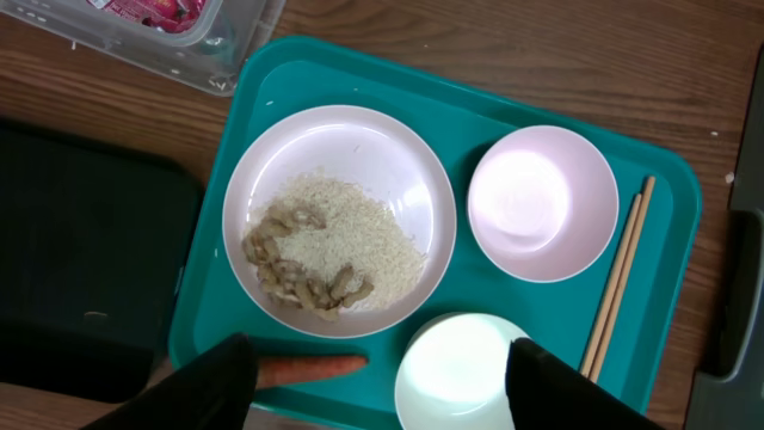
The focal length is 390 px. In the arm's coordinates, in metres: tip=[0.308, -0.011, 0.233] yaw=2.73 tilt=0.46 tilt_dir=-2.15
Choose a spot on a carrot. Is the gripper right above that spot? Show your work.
Carrot: pixel (282, 370)
Going straight down, the gripper lands at: (358, 256)
Gap right in the image ≈ -0.059 m
Gap up in the image ≈ -0.091 m
Image right, in the arm's axes = (cos(yaw), sin(yaw)) = (cos(2.73), sin(2.73)) = (-0.916, 0.400)
Image up, in the arm's axes = (-sin(yaw), cos(yaw)) = (-0.400, -0.916)
Move = gap right * image right + gap up * image up = -0.059 * (-0.916, 0.400) + (-0.091) * (-0.400, -0.916) = (0.090, 0.060) m
Target = tip + move = (0.308, -0.011) + (0.090, 0.060) = (0.398, 0.049) m
Distance to move = sqrt(0.090^2 + 0.060^2) = 0.108 m
Lined up (within 0.02 m)? 0.108 >= 0.02, so no
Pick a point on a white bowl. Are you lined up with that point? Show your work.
White bowl: pixel (346, 141)
Going straight down, the gripper lands at: (358, 256)
Gap right in the image ≈ -0.012 m
Gap up in the image ≈ 0.094 m
Image right, in the arm's axes = (cos(yaw), sin(yaw)) = (cos(2.73), sin(2.73)) = (-0.916, 0.400)
Image up, in the arm's axes = (-sin(yaw), cos(yaw)) = (-0.400, -0.916)
Move = gap right * image right + gap up * image up = -0.012 * (-0.916, 0.400) + 0.094 * (-0.400, -0.916) = (-0.027, -0.091) m
Target = tip + move = (0.308, -0.011) + (-0.027, -0.091) = (0.281, -0.102) m
Distance to move = sqrt((-0.027)^2 + (-0.091)^2) = 0.095 m
Lined up (within 0.02 m)? 0.095 >= 0.02, so no
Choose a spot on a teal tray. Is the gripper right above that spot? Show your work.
Teal tray: pixel (303, 73)
Going straight down, the gripper lands at: (358, 256)
Gap right in the image ≈ -0.048 m
Gap up in the image ≈ 0.150 m
Image right, in the arm's axes = (cos(yaw), sin(yaw)) = (cos(2.73), sin(2.73)) = (-0.916, 0.400)
Image up, in the arm's axes = (-sin(yaw), cos(yaw)) = (-0.400, -0.916)
Move = gap right * image right + gap up * image up = -0.048 * (-0.916, 0.400) + 0.150 * (-0.400, -0.916) = (-0.016, -0.157) m
Target = tip + move = (0.308, -0.011) + (-0.016, -0.157) = (0.292, -0.168) m
Distance to move = sqrt((-0.016)^2 + (-0.157)^2) = 0.158 m
Lined up (within 0.02 m)? 0.158 >= 0.02, so no
